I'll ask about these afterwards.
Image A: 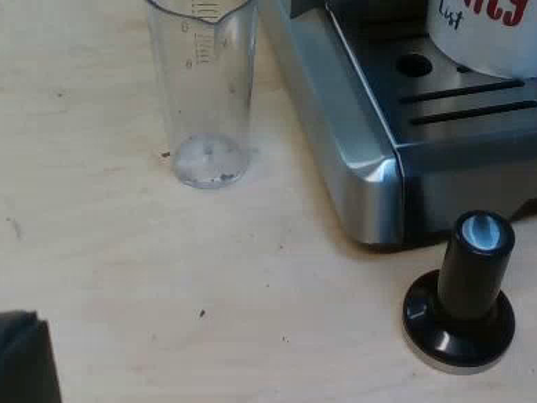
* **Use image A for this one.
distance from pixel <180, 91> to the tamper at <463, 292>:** 156 mm.
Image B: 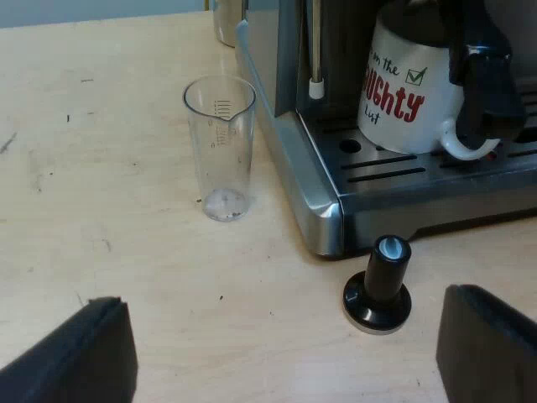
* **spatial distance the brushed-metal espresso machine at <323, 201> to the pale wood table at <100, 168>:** 222 mm.
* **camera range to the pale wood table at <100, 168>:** 475 mm.
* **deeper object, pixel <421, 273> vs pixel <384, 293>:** Pixel <421, 273>.
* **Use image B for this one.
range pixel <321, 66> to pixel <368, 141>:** 73 mm.
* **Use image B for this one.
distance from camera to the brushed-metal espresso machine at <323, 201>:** 380 mm.
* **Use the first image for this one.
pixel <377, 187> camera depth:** 375 mm.
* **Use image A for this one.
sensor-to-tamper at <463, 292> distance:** 345 mm.
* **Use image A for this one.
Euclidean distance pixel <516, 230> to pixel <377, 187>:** 91 mm.
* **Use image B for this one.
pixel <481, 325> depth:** 99 mm.
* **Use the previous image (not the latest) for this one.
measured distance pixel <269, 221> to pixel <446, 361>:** 113 mm.
